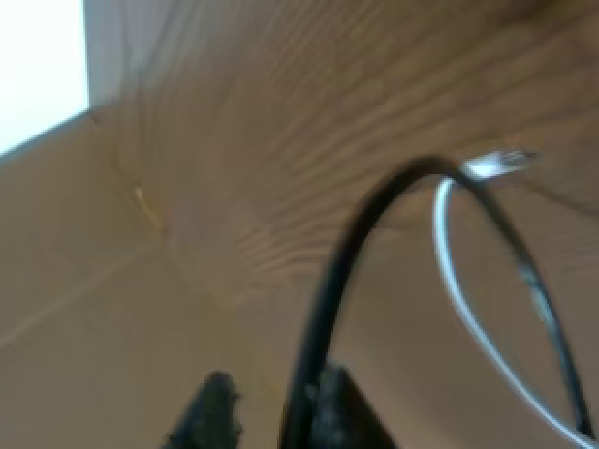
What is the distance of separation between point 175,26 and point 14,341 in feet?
1.791

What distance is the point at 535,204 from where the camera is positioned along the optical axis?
0.256m

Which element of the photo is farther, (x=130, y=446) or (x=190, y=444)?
(x=130, y=446)

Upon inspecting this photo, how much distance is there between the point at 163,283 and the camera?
35.07 inches

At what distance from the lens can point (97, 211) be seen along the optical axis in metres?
0.884

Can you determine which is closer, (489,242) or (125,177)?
(489,242)

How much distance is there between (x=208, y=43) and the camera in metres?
0.426

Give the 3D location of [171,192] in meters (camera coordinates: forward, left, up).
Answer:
(0.754, 0.156, 0.039)

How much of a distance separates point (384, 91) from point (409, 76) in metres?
0.022

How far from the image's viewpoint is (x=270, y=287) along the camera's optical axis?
24.69 inches

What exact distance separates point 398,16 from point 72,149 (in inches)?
28.70

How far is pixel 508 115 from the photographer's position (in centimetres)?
24.2

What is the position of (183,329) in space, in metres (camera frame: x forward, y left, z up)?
(0.885, 0.165, -0.148)

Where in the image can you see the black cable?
[330, 285]

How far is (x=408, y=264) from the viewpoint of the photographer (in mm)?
371

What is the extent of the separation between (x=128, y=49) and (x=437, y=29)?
412mm

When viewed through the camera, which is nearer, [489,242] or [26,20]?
[489,242]

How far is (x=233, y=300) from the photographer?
2.592ft

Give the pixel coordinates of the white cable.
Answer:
(456, 293)
